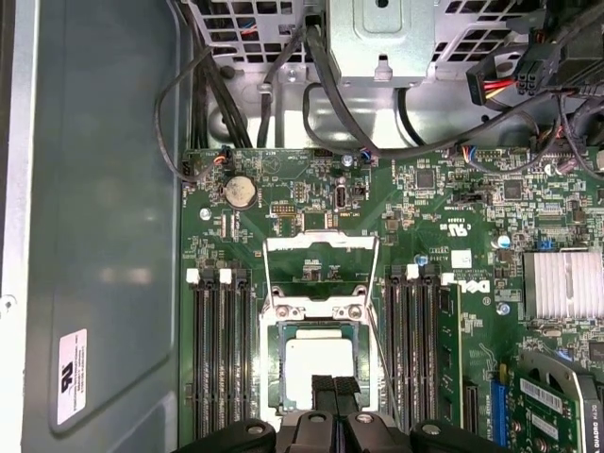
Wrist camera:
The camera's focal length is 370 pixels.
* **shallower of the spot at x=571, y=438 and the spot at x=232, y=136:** spot at x=571, y=438
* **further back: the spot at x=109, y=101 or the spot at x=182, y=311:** spot at x=182, y=311
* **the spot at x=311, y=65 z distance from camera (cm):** 26.4
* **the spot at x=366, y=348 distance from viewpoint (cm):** 24.0
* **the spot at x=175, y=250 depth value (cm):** 24.0
